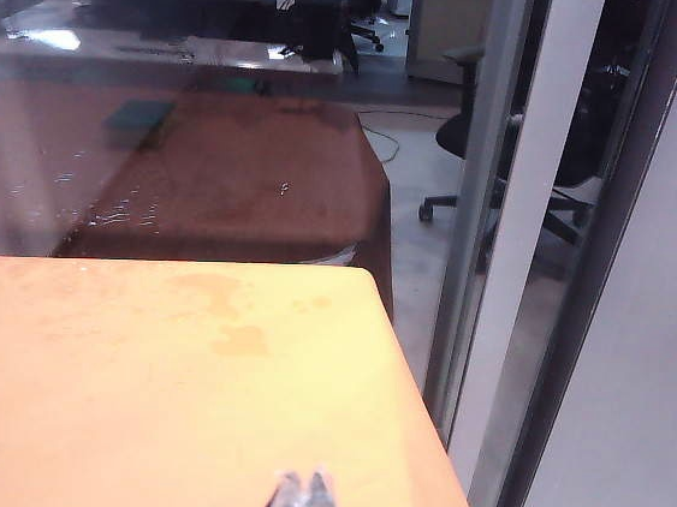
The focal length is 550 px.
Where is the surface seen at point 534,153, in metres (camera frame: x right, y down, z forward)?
(0.152, -0.078, 0.422)

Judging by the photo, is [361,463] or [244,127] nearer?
[361,463]

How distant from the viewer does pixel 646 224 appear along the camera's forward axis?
487mm

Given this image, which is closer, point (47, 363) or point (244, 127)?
point (47, 363)

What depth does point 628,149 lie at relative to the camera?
0.47 m

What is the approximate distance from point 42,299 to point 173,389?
0.16m

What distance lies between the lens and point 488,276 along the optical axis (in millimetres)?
478

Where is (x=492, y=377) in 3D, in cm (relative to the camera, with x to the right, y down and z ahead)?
(15.0, 12.1, 52.7)

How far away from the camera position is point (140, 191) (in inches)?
25.01

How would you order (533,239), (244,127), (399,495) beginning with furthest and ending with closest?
(244,127), (533,239), (399,495)

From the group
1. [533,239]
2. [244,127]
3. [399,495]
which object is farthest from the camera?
[244,127]

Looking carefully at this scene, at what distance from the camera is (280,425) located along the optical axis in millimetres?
348

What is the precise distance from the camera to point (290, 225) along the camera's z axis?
592mm

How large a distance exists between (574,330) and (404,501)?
0.33 metres

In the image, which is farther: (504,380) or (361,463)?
(504,380)

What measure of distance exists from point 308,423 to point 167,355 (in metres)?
0.12

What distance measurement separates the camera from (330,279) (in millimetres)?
498

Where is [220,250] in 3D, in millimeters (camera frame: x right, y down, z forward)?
(-117, -3, 549)

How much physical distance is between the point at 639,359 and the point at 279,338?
1.239 ft

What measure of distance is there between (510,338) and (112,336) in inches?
14.60

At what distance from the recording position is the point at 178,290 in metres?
0.47

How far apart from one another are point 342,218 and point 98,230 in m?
0.25

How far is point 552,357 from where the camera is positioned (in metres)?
0.59
